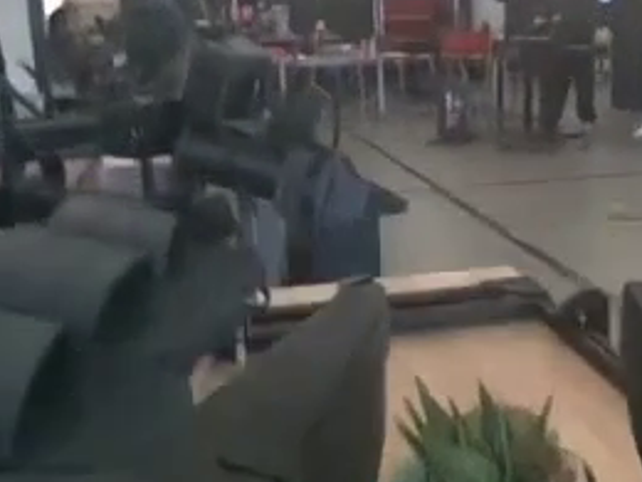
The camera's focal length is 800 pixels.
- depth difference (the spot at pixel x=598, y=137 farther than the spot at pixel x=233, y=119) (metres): 4.55
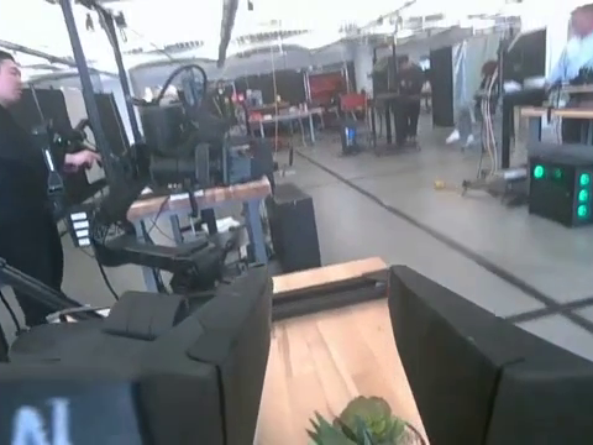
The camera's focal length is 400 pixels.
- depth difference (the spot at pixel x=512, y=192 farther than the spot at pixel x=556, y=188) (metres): 0.74
